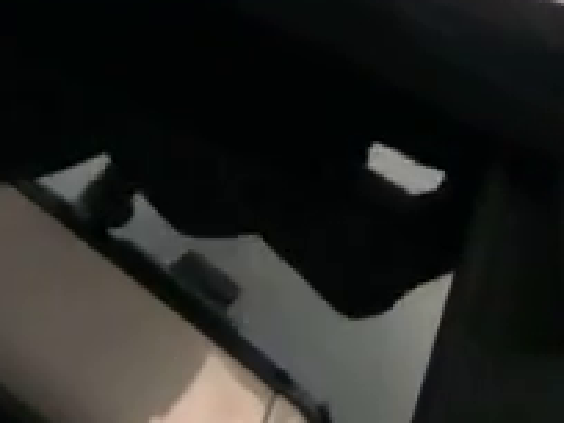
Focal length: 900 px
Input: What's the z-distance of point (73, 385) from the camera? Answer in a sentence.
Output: Point (73, 385) sits 584 millimeters from the camera.
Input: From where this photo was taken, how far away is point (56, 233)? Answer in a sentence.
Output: The depth of point (56, 233) is 588 millimeters.
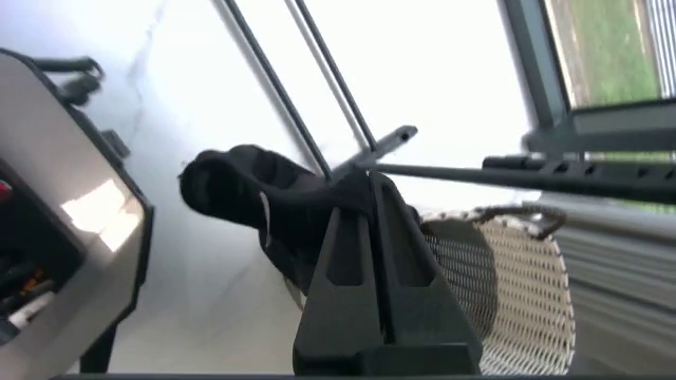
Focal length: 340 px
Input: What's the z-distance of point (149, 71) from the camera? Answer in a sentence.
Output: Point (149, 71) sits 710 millimeters from the camera.
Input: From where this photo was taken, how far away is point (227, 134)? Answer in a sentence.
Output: The depth of point (227, 134) is 783 millimeters.
